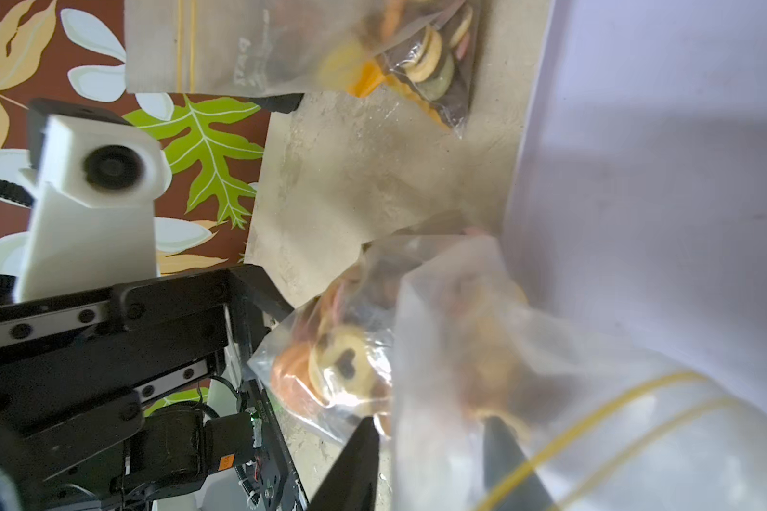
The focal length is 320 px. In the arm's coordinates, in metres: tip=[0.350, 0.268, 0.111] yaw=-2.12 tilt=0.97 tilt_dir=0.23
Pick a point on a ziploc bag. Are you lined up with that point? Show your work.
Ziploc bag: at (322, 361)
Spot straight below the gripper: (569, 385)
Error right in the image ≈ -0.063 m
Error up in the image ≈ 0.013 m
Image right, in the arm's axes = (cos(yaw), sin(yaw)) = (cos(-2.12), sin(-2.12)) = (-0.522, -0.853)
Image up, in the arm's axes = (-sin(yaw), cos(yaw)) = (0.853, -0.522)
Move = error right · image right + error up · image up = -0.063 · (-0.522, -0.853) + 0.013 · (0.853, -0.522) = (0.044, 0.047) m
Goal = tip + move = (0.350, 0.268) + (0.044, 0.047) = (0.394, 0.315) m
Length of the move = √(0.044² + 0.047²) = 0.064 m
Lined up (within 0.02 m)? 0.064 ≥ 0.02, so no
